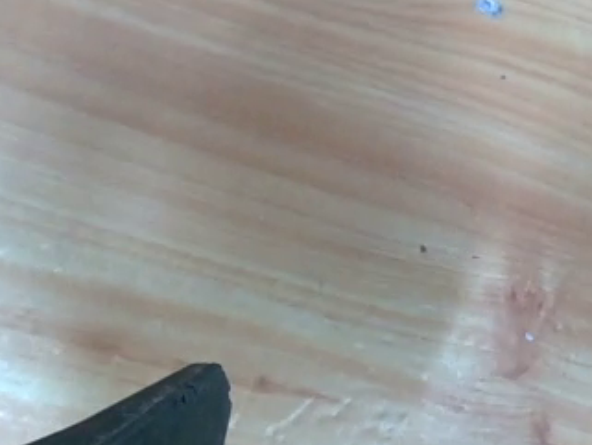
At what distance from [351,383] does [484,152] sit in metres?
0.067

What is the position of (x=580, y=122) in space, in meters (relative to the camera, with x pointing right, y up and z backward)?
(0.075, 0.027, -0.203)

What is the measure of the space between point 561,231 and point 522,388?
0.043 m

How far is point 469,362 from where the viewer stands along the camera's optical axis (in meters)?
0.201

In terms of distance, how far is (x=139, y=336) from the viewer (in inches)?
7.48

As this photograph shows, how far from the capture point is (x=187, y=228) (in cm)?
19.0

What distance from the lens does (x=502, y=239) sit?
0.201 metres

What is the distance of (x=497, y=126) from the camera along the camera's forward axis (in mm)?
200

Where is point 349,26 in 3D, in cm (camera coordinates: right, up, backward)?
(1.3, 4.6, -19.4)

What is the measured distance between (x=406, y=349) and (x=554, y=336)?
4.1 cm

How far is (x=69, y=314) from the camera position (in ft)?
0.616

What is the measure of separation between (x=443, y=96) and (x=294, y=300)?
6.2 cm

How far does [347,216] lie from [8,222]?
74mm

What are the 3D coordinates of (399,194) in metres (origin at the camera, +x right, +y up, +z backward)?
(0.026, 0.007, -0.197)

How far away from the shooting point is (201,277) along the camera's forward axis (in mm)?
191

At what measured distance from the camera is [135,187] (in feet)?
0.619

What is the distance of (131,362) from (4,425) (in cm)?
3.0

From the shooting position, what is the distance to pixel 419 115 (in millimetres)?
197
